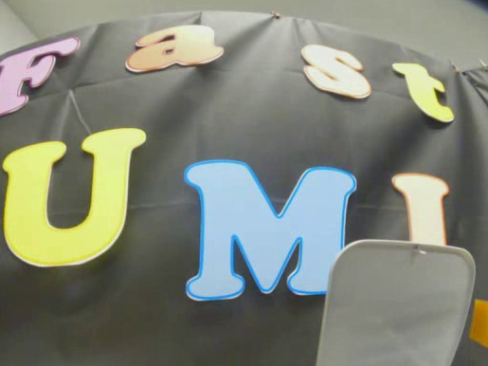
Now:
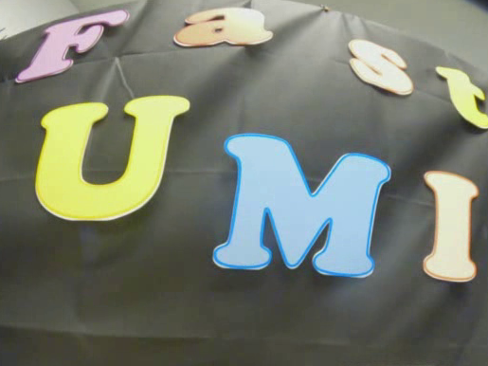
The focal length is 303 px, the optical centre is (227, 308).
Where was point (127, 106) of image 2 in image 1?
[84, 143]
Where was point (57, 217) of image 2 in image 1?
[29, 264]
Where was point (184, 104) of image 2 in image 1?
[140, 136]
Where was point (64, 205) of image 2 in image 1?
[35, 251]
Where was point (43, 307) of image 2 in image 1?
[27, 352]
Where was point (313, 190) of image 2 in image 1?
[278, 211]
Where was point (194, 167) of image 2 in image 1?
[158, 200]
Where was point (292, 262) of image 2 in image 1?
[266, 286]
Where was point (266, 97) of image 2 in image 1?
[223, 118]
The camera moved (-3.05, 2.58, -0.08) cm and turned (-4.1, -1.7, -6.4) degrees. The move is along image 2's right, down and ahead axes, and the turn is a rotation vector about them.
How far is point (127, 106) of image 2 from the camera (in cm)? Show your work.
In image 1: (84, 143)
Lens distortion: too large to triangulate
Depth by eye ≈ 52.0 cm
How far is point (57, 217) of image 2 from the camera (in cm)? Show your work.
In image 1: (29, 264)
Lens distortion: too large to triangulate
Depth by eye ≈ 56.9 cm
